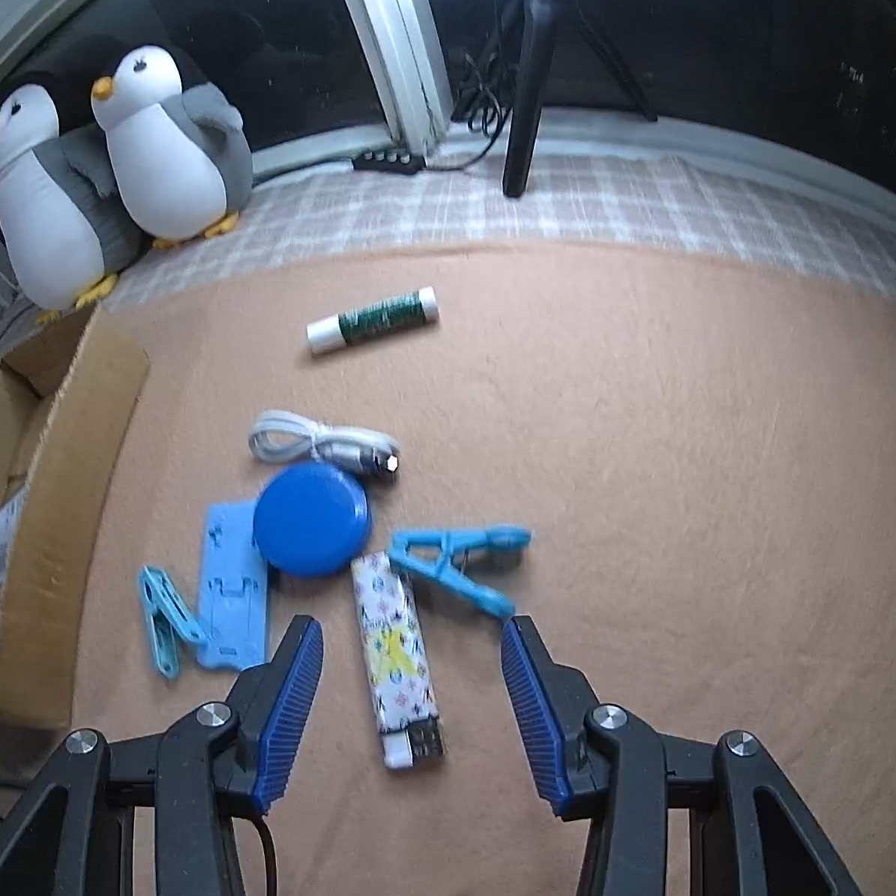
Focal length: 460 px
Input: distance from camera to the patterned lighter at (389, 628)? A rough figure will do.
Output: approx. 17 cm
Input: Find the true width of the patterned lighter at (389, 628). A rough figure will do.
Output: approx. 2 cm
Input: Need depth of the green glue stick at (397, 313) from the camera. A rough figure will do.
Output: approx. 22 cm
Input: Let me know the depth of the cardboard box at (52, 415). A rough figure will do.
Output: approx. 19 cm
